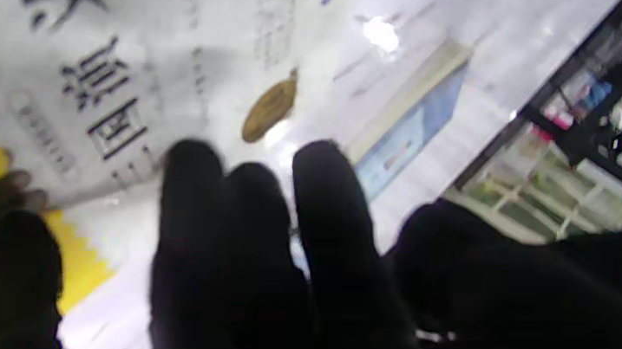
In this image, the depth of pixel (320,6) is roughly 17.6 centimeters.
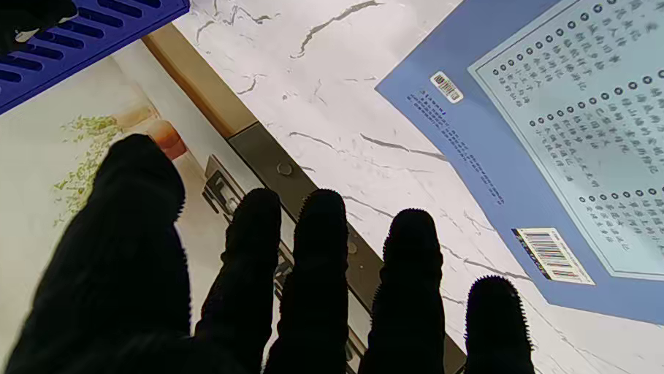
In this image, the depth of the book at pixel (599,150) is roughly 13.4 centimeters.
